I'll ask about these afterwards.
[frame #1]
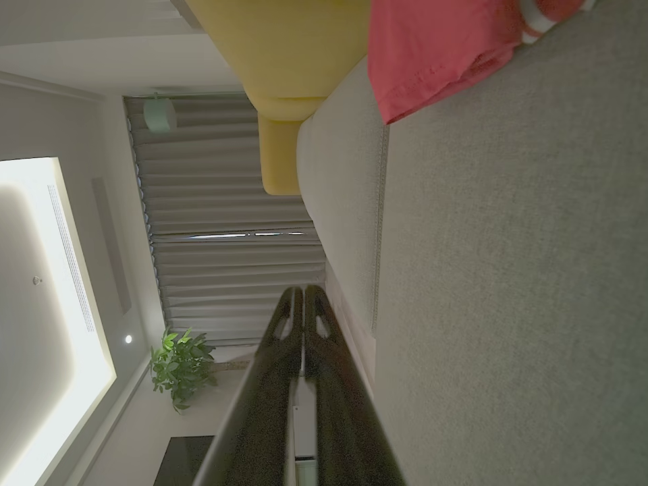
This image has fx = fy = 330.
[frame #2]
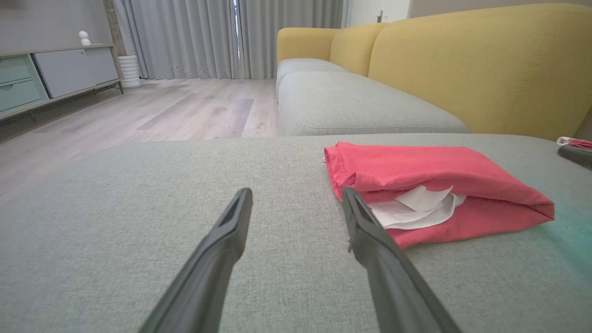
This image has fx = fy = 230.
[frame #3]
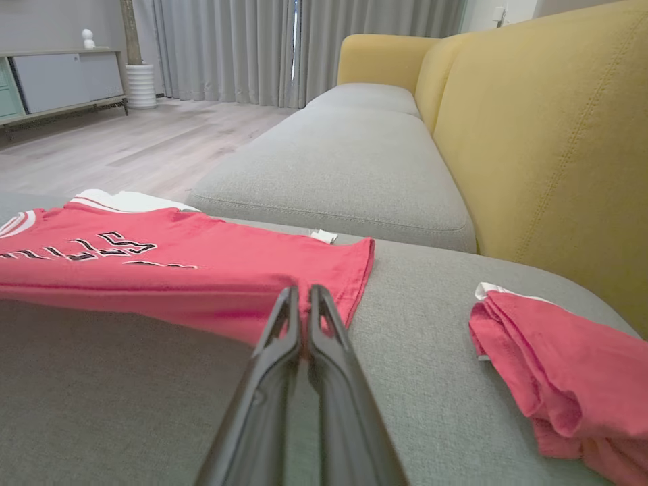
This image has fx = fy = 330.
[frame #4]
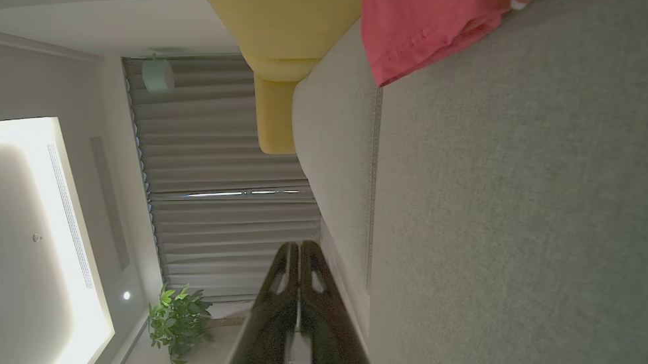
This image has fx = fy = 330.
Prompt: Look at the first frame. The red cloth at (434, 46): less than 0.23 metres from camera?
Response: Yes

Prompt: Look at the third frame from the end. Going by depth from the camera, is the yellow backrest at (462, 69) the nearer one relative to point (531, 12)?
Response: No

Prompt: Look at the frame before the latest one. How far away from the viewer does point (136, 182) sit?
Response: Roughly 1.50 metres

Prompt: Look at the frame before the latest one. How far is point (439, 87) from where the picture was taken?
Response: Roughly 1.51 metres

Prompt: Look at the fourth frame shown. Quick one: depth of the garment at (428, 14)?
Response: Roughly 0.19 metres

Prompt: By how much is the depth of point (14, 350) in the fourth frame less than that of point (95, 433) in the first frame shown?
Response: 0.73 metres

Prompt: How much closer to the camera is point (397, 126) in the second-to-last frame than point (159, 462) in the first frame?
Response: 1.37 metres

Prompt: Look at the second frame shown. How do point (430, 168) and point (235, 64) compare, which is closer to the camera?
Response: Point (430, 168)

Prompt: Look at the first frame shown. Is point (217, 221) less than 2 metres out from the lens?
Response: No

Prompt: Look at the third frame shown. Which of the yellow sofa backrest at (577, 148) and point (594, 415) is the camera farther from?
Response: The yellow sofa backrest at (577, 148)

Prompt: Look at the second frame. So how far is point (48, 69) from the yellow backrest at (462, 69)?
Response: Roughly 2.55 metres

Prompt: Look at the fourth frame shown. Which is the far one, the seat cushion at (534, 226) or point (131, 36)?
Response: Point (131, 36)

